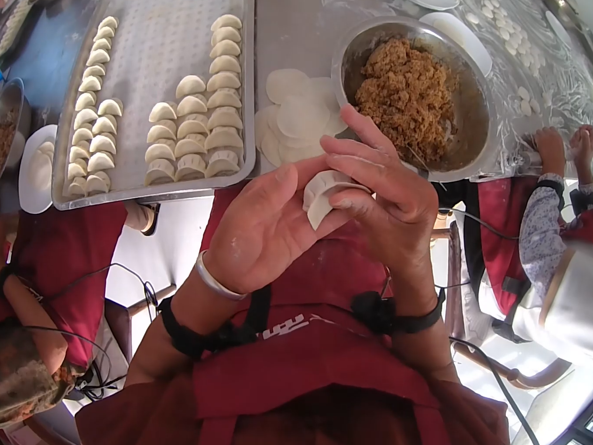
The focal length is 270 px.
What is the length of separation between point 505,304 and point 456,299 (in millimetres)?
178

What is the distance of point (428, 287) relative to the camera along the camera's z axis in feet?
0.799

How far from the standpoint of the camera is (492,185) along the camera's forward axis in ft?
1.665

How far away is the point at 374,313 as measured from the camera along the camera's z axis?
11.19 inches

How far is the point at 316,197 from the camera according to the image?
0.688 feet

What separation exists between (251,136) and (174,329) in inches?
10.17

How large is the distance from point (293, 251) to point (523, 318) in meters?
0.508

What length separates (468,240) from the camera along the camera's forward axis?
56.9 centimetres

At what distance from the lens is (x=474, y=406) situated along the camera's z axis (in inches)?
7.07

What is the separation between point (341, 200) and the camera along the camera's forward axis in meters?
0.197

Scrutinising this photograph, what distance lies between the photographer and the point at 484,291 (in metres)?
0.490

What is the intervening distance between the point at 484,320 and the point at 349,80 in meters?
0.636

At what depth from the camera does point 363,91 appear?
1.220 ft

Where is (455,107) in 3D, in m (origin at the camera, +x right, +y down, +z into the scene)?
(0.292, -0.212, 0.401)

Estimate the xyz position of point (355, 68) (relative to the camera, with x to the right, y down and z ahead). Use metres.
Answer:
(0.097, -0.258, 0.391)

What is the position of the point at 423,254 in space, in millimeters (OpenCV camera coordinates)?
(112, 29, 219)

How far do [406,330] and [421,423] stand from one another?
12.4 centimetres

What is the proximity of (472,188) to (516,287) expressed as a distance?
0.907 ft
